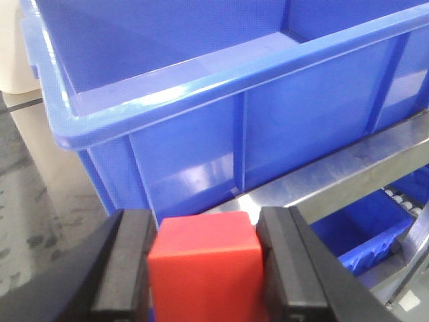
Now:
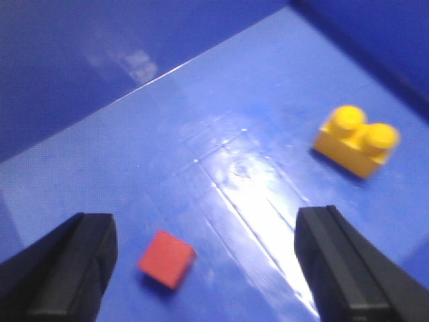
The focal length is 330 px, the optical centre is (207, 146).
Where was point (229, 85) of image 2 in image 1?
[235, 65]
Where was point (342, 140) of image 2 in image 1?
hidden
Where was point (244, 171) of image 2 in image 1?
hidden
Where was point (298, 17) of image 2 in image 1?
[287, 36]
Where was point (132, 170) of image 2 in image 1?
hidden
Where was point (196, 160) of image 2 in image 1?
hidden
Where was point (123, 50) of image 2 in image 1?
[168, 31]
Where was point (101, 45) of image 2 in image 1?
[157, 23]
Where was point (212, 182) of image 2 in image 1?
hidden
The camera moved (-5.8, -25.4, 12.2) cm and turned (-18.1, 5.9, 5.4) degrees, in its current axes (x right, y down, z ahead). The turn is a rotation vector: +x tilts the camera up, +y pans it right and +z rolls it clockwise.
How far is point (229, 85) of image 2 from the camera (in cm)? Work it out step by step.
In image 1: (235, 65)
Lens distortion: small
With the camera's turn undone = (235, 65) rotated by (18.1, -5.9, -5.4) degrees = (188, -60)
Shift in y = -60 - 85 = -145 px
Pixels from centre = -60 - 146 = -206 px
Depth = (focal length * move down - pixels from centre * move ahead) / shift = (330 * (-25.4) - (-206) * 12.2) / (-145) = (-8382 - (-2513.2)) / (-145) = -5868.8 / (-145) = 40.5 cm
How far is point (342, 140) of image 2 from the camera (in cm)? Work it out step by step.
In image 1: hidden, so can't triangulate
Depth by eye ~ 31.9 cm
